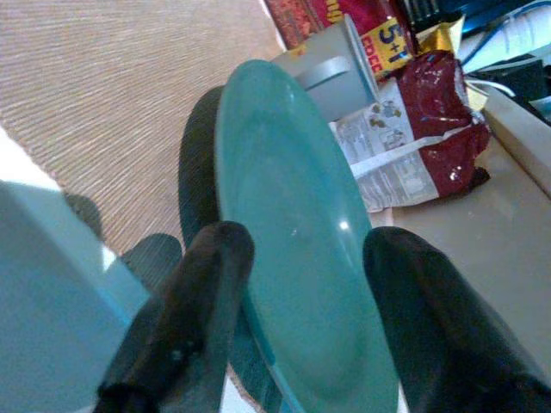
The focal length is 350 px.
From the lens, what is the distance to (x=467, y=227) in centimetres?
40.9

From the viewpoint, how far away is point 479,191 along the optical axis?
1.473 feet

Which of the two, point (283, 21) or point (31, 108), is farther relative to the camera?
point (283, 21)

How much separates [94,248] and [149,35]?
0.110 m

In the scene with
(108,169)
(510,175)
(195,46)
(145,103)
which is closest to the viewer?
(108,169)

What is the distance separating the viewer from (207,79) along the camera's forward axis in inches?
8.15

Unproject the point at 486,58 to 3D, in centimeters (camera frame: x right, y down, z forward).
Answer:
(35.6, -25.0, 58.6)

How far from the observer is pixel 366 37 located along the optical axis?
0.394 meters

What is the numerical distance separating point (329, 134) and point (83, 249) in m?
0.216

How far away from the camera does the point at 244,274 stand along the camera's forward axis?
9.3cm

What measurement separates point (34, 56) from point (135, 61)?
0.159 feet

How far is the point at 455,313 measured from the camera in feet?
0.204

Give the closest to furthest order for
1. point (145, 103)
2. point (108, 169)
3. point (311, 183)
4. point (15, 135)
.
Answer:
1. point (15, 135)
2. point (108, 169)
3. point (145, 103)
4. point (311, 183)

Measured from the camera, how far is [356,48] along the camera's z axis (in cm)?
28.8

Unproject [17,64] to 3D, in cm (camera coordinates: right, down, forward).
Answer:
(-8.0, -4.4, 10.8)

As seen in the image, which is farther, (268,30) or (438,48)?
(438,48)

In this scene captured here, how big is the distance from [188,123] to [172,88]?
1.9 centimetres

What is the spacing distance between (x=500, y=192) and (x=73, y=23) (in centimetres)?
46.6

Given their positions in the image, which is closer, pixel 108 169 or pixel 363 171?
pixel 108 169

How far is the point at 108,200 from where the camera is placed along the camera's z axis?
0.124 meters

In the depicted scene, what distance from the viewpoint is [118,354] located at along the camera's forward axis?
0.063 meters

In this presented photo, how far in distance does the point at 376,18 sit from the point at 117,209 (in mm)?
373

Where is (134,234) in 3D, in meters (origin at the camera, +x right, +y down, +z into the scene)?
(-0.053, 0.011, 0.130)
